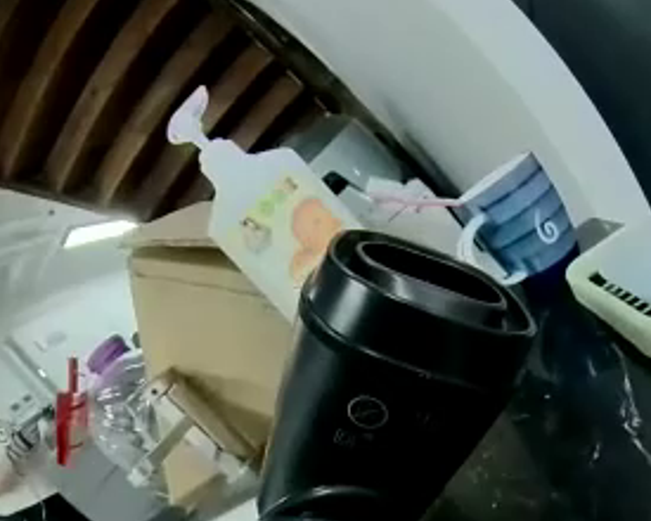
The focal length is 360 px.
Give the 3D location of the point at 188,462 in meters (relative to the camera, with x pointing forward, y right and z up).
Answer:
(0.500, -0.233, -0.323)

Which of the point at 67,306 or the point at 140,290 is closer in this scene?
the point at 140,290

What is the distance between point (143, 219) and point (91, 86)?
873mm

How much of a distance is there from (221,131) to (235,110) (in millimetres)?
176

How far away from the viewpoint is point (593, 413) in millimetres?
136

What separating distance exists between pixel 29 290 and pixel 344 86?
111.22 inches

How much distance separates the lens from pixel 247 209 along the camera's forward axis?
0.29 meters

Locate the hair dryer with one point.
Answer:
(379,406)

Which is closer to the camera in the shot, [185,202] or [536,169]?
[536,169]

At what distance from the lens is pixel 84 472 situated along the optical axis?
71.9cm

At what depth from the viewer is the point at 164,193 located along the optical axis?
86.27 inches

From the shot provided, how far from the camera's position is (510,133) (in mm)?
659

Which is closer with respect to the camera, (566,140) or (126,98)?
(566,140)

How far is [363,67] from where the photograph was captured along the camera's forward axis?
1.42m

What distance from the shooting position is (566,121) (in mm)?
512

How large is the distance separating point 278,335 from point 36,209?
9.351 feet

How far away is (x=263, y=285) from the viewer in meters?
0.29

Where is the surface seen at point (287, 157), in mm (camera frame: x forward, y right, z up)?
(292, -29, 81)
